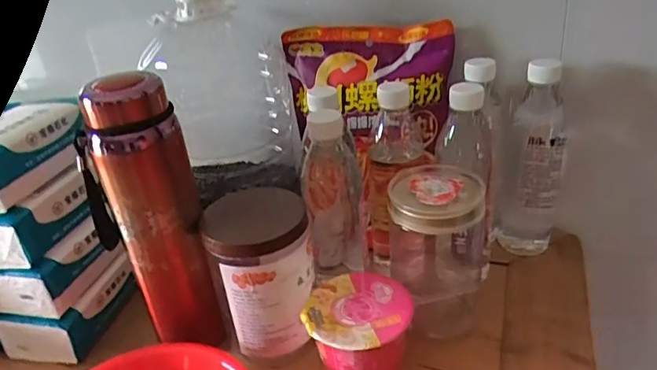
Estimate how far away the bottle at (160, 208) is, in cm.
49.1
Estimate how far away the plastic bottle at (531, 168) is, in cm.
58.8
